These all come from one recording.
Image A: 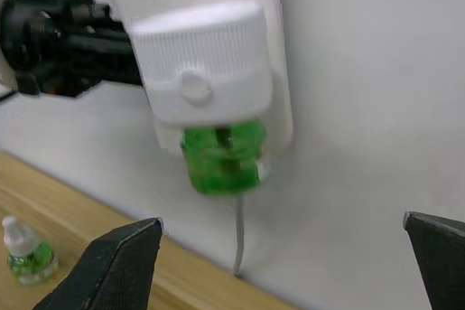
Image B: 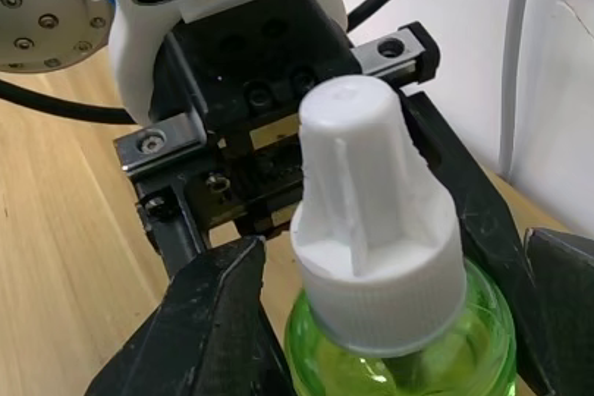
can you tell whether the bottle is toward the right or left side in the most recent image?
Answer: right
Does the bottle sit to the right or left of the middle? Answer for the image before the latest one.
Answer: left
